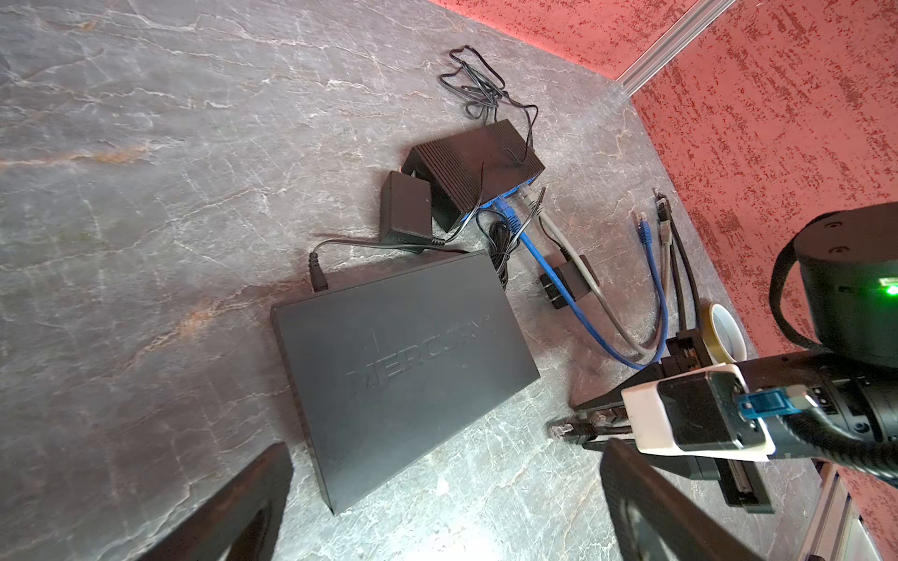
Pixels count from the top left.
[request] If the switch were exchanged with the plug, would the switch have to travel leftward in the camera's view?
[reply] no
[request] A crop window is centered on the switch. To re-center it on the plug, which way should it slide, left or right?
[reply] right
